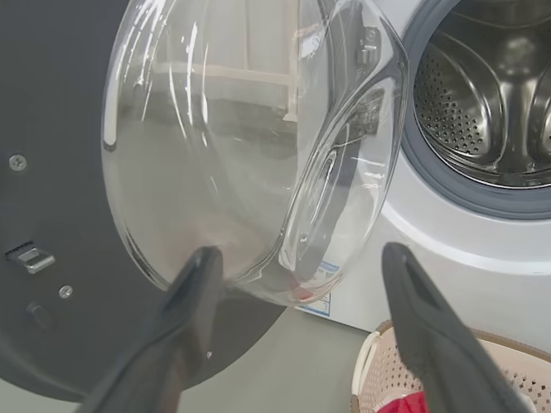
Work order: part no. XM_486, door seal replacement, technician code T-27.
<question>Give me the depth of the point at x=549, y=408. Measure in mm. Tell me briefly.</question>
<answer>About 524 mm from the camera.</answer>
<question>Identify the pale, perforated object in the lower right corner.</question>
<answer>It is a laundry basket.</answer>
<question>Tell me if the point at x=17, y=167 is beyond 100 mm from the camera. (Y/N)</question>
<answer>Y</answer>
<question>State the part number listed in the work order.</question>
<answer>The part number is XM_486.</answer>
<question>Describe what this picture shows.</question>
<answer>A front-loading washing machine stands with its glass door open and its metal drum partly visible, next to a laundry basket holding something red, with two blurry gripper fingers in the foreground.</answer>
<question>Which is at less depth: the latch at x=31, y=258 or the point at x=168, y=194? Tell me briefly.</question>
<answer>the latch at x=31, y=258</answer>
